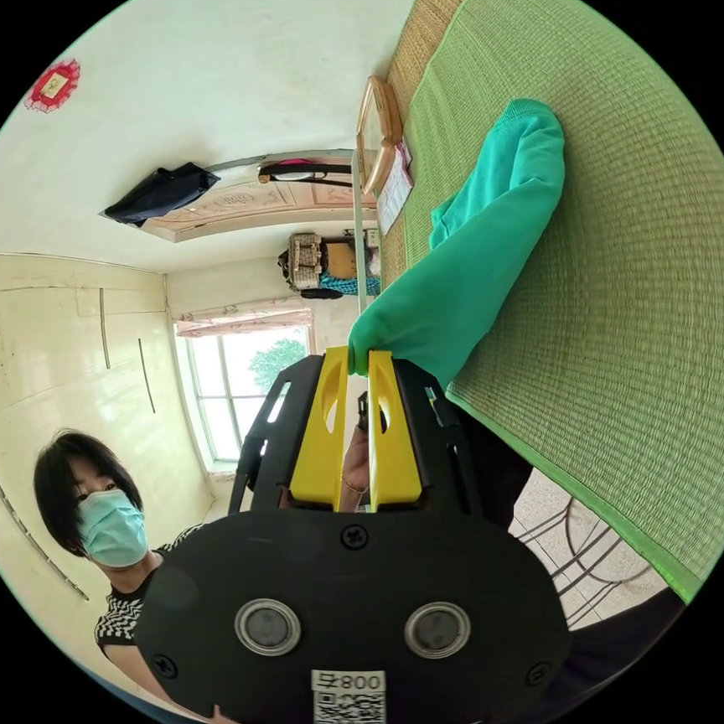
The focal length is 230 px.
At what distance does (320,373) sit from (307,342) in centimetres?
285.3

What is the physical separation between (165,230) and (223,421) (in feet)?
9.370

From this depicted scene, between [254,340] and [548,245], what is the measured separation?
317.3cm

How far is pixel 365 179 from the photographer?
0.678m

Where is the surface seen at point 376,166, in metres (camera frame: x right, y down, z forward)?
(0.047, -0.564, 0.536)

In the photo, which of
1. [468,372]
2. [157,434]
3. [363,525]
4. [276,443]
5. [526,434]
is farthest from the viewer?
[157,434]

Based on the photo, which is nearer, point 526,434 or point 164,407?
point 526,434

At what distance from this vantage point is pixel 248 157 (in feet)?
2.438

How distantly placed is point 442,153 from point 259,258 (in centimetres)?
274.2

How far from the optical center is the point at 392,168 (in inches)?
20.67

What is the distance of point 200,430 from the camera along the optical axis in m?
3.146

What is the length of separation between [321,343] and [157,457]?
2642 millimetres

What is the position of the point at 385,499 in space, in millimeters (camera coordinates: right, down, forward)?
(7, 39, 60)

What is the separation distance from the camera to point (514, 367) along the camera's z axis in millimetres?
238

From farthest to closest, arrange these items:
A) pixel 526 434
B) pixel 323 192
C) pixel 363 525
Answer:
pixel 323 192 > pixel 526 434 > pixel 363 525

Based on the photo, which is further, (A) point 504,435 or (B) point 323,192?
(B) point 323,192

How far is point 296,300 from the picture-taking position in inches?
104.42

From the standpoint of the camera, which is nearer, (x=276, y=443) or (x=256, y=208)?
(x=276, y=443)

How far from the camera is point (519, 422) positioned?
23.1cm

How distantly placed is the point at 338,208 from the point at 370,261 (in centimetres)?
56.0

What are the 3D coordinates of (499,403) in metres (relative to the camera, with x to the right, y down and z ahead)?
(0.176, 0.054, 0.269)

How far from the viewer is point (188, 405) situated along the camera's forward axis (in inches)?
114.10

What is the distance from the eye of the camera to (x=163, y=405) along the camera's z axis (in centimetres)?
242.5
